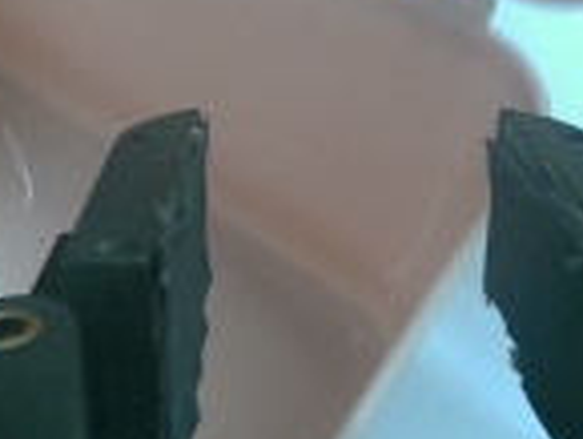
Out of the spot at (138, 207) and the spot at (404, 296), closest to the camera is the spot at (138, 207).
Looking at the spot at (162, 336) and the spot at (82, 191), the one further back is the spot at (82, 191).
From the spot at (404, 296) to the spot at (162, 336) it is 21.8 centimeters.
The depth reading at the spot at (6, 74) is 33.4 centimeters.
